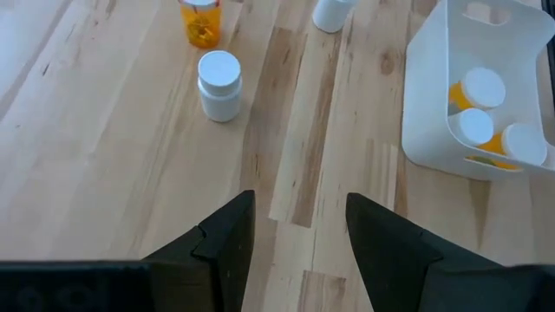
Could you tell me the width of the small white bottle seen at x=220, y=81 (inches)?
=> Roughly 1.5 inches
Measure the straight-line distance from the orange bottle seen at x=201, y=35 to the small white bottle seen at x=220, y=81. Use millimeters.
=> Roughly 104 millimeters
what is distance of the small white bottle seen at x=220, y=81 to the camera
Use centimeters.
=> Roughly 23.7 centimeters
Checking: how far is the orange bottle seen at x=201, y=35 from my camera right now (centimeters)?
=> Roughly 30.5 centimeters
